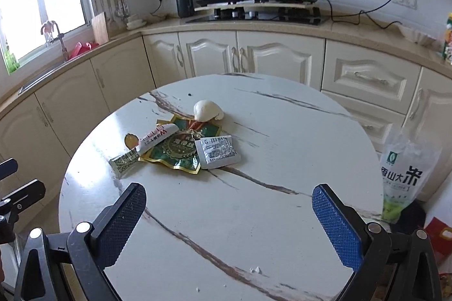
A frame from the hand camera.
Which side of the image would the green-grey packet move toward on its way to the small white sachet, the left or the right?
Right

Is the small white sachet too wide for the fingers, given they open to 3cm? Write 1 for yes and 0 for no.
1

